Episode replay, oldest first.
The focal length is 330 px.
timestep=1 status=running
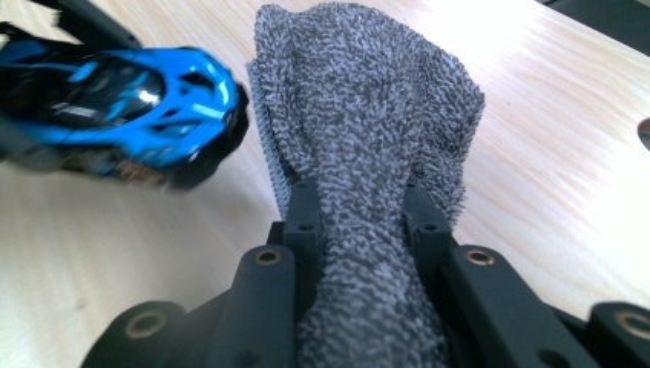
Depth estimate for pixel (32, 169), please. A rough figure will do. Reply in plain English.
In this image, the depth of pixel (32, 169) is roughly 13 centimetres.

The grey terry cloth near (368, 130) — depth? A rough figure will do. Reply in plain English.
In camera coordinates, the grey terry cloth near (368, 130) has a depth of 9 centimetres.

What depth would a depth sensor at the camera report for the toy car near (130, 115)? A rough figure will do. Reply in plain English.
The z-distance from the camera to the toy car near (130, 115) is 14 centimetres.

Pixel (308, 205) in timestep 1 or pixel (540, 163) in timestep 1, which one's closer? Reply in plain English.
Between pixel (540, 163) in timestep 1 and pixel (308, 205) in timestep 1, the one that comes first in depth is pixel (308, 205) in timestep 1.

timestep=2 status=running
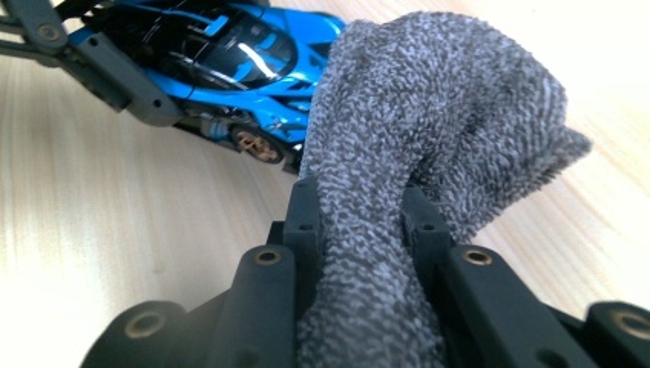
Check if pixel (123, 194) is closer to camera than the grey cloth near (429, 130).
Nope

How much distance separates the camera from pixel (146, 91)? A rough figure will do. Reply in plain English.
The distance between the camera and pixel (146, 91) comes out to 12 centimetres.

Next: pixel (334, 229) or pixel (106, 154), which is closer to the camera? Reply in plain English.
Between pixel (334, 229) and pixel (106, 154), the one closer to the camera is pixel (334, 229).

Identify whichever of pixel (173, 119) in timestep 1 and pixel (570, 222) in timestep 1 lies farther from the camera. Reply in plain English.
Of pixel (173, 119) in timestep 1 and pixel (570, 222) in timestep 1, the one sitting further away is pixel (570, 222) in timestep 1.

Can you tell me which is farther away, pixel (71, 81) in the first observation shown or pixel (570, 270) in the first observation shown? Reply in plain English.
Of the two, pixel (71, 81) in the first observation shown and pixel (570, 270) in the first observation shown, the farther is pixel (570, 270) in the first observation shown.

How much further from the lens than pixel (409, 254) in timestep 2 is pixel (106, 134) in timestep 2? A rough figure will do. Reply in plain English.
The front-to-back separation from pixel (409, 254) in timestep 2 back to pixel (106, 134) in timestep 2 is 13 centimetres.

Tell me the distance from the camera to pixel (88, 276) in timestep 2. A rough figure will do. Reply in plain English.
The distance from the camera to pixel (88, 276) in timestep 2 is 16 centimetres.

